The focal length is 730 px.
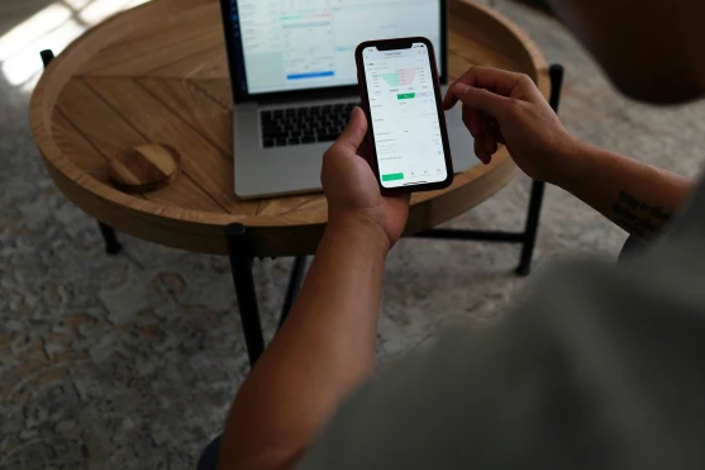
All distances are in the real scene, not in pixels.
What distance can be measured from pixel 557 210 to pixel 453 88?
2.83ft

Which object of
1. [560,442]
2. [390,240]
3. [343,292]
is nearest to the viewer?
[560,442]

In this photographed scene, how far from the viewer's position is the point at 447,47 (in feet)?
4.34

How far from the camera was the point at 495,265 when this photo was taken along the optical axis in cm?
161

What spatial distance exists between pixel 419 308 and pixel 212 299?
435 millimetres

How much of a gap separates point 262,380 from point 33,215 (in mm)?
1446

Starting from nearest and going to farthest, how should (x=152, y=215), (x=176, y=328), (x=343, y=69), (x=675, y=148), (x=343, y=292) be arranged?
1. (x=343, y=292)
2. (x=152, y=215)
3. (x=343, y=69)
4. (x=176, y=328)
5. (x=675, y=148)

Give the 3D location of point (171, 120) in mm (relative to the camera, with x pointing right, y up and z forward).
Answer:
(-317, 201, 1304)

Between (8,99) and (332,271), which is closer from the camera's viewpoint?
(332,271)

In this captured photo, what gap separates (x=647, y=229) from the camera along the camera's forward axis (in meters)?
0.82

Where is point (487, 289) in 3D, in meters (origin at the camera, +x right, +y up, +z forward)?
(0.29, -0.12, 1.56)

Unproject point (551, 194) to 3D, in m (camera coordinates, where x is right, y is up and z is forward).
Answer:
(0.49, 0.10, 1.78)

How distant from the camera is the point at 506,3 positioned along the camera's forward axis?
2.66 meters

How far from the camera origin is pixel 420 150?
1000 millimetres

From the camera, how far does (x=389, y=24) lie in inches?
49.0

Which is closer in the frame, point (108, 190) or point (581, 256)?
point (581, 256)

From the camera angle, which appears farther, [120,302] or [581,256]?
[120,302]

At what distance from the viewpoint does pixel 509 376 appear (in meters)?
0.27

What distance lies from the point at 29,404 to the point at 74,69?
629mm

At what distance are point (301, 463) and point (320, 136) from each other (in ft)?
3.00

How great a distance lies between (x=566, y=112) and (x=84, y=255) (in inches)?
52.6

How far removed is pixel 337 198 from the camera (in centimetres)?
76

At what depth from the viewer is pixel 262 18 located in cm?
121
